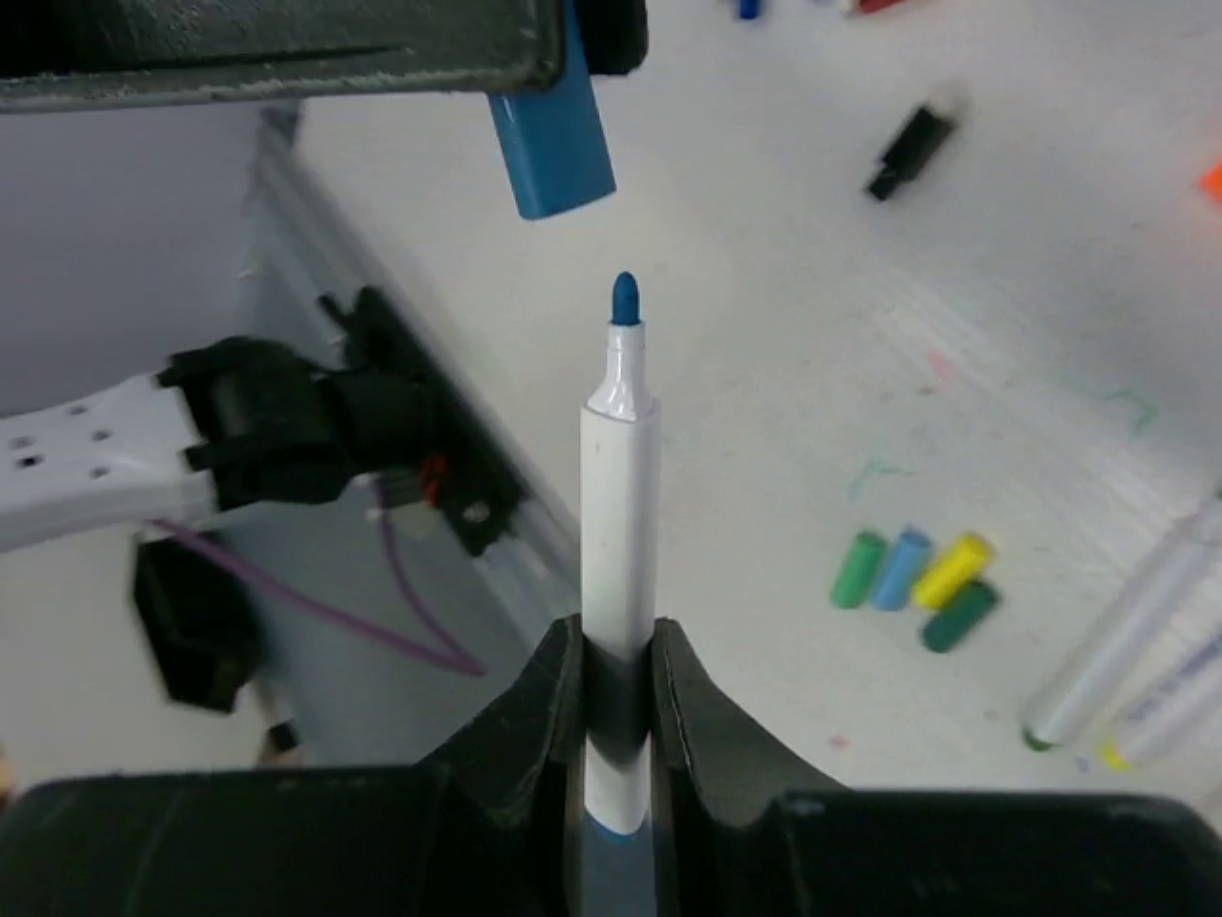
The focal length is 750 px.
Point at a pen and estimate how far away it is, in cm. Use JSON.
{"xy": [621, 415], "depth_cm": 11.1}
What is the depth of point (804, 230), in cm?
29.4
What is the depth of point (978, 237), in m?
0.251
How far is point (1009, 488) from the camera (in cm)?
25.9
